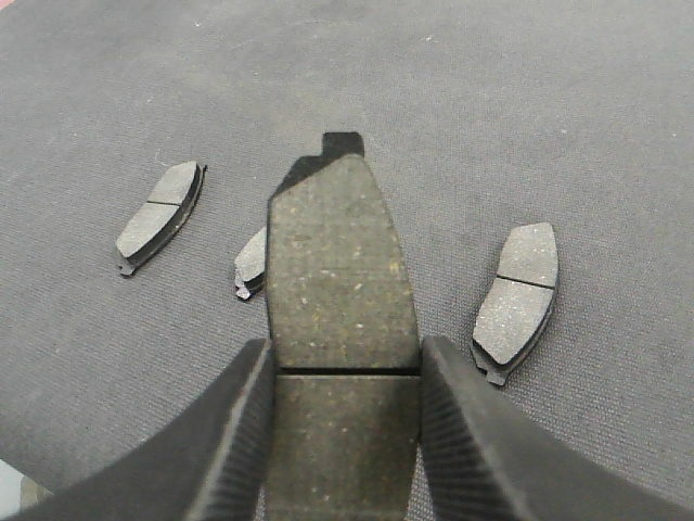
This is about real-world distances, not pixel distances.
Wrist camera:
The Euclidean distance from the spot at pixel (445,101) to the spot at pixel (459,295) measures 195 mm.
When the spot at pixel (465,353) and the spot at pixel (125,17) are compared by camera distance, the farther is the spot at pixel (125,17).
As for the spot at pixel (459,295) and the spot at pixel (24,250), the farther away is the spot at pixel (24,250).
